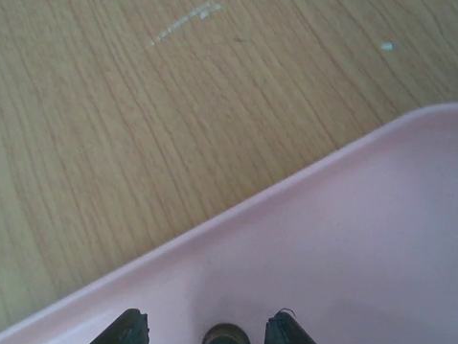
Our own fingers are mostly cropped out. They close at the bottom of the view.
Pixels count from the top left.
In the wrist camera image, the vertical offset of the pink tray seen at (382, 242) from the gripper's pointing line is 0.2 in up.
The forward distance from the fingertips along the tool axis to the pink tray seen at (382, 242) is 1.4 in.
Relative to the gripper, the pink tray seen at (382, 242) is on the right.
